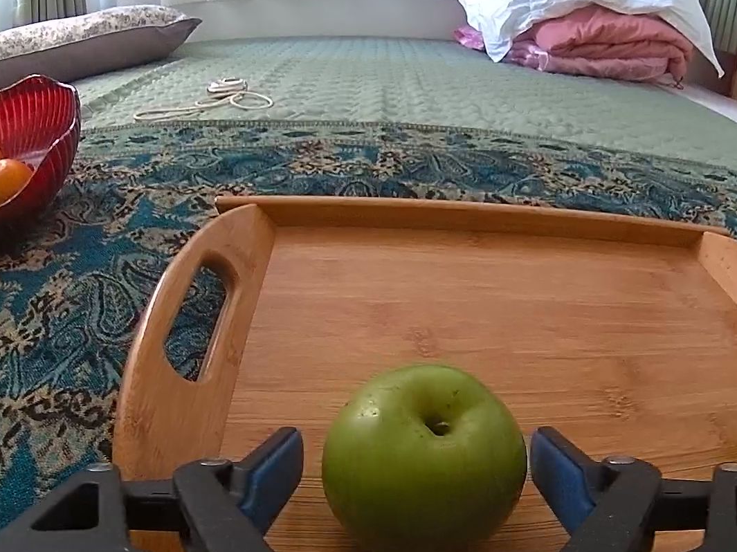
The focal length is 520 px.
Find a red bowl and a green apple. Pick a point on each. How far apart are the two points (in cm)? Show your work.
Red bowl: at (32, 119), depth ≈ 36.2 cm
Green apple: at (424, 456), depth ≈ 12.3 cm
Gap across the image ≈ 42.7 cm
Depth gap = 36.2 - 12.3 = 23.9 cm
Total distance = √(gap across the image² + depth gap²) = √(42.7² + 23.9²) = 48.9 cm
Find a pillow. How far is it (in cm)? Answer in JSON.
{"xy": [78, 47], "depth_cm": 88.7}
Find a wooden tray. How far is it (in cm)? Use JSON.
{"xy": [628, 334], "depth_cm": 26.0}
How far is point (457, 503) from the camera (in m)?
0.123
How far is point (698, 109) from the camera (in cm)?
102.5
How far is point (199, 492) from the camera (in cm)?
8.4
